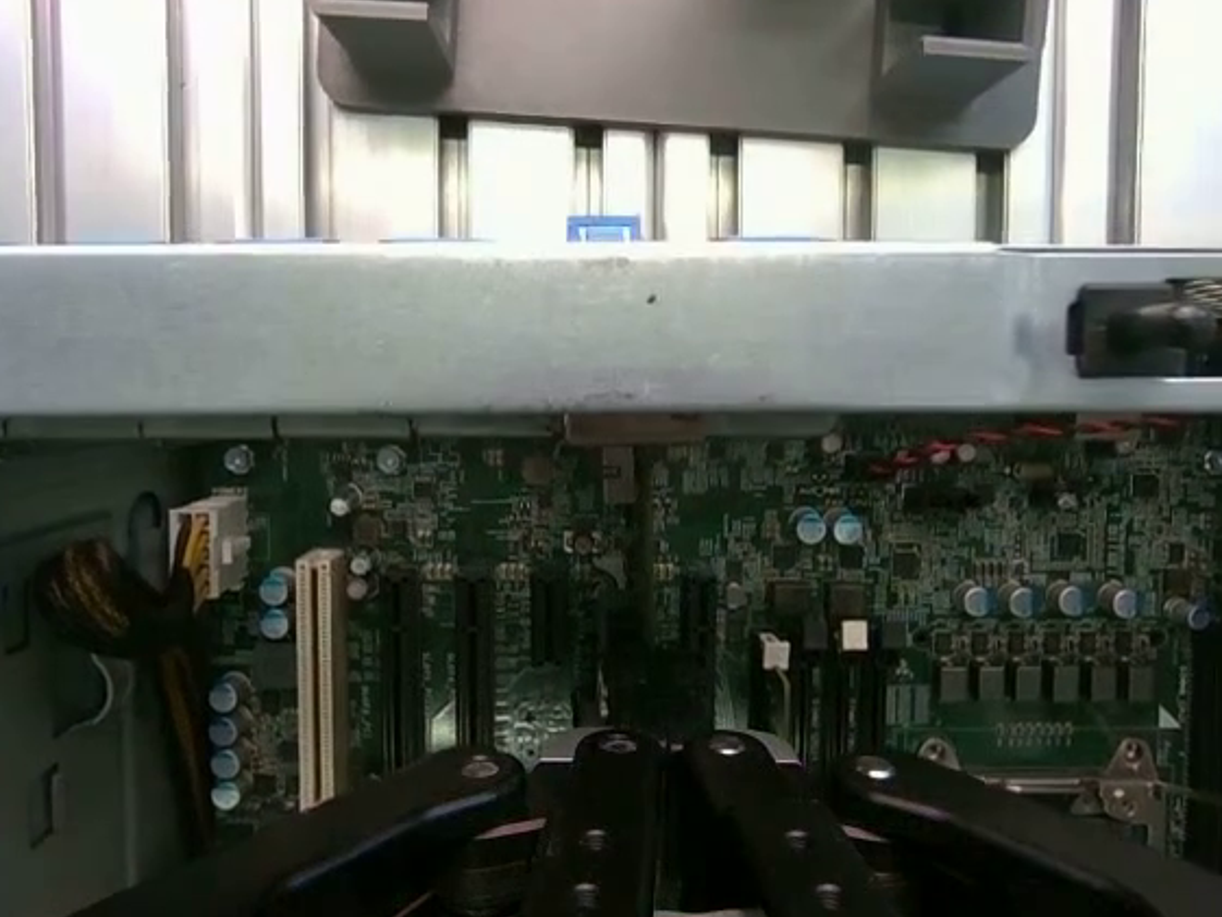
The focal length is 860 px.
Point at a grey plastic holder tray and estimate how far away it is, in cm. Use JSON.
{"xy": [815, 11], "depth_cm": 24.7}
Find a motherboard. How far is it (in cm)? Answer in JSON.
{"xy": [981, 595], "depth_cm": 22.9}
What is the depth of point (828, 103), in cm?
25.0
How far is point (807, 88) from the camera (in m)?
0.249
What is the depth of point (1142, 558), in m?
0.237
